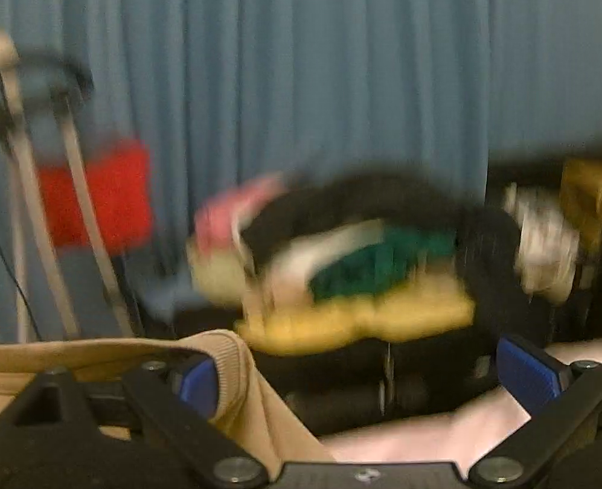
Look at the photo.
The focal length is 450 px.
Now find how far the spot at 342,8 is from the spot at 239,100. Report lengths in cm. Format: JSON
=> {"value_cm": 39.4}
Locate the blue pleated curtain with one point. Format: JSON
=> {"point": [254, 41]}
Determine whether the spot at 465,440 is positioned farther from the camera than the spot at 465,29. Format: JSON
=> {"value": false}
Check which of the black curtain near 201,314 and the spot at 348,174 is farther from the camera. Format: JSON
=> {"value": null}
